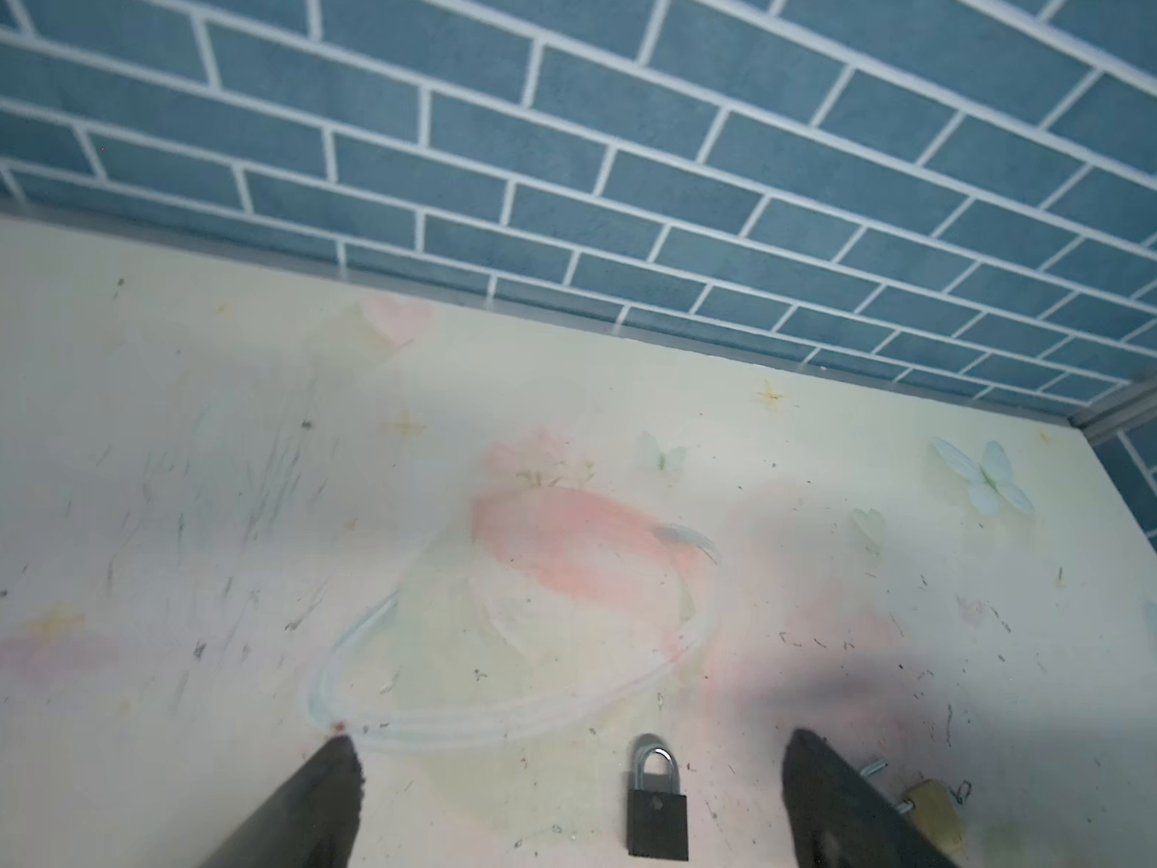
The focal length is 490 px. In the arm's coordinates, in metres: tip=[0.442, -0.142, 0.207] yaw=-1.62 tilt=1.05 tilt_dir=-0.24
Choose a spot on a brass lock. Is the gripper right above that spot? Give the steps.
Brass lock: at (934, 807)
Spot straight below the gripper: (442, 782)
Offset right in the picture ≈ 0.309 m
Offset up in the picture ≈ -0.014 m
Picture right, in the arm's axes = (cos(yaw), sin(yaw)) = (cos(-1.62), sin(-1.62)) = (-0.049, -0.999)
Picture up, in the arm's axes = (-sin(yaw), cos(yaw)) = (0.999, -0.049)
Move = offset right · picture right + offset up · picture up = 0.309 · (-0.049, -0.999) + (-0.014) · (0.999, -0.049) = (-0.029, -0.308) m
Goal = tip + move = (0.442, -0.142) + (-0.029, -0.308) = (0.413, -0.450) m
Length of the move = √((-0.029)² + (-0.308)²) = 0.309 m
Lined up (within 0.02 m)? 0.309 ≥ 0.02, so no
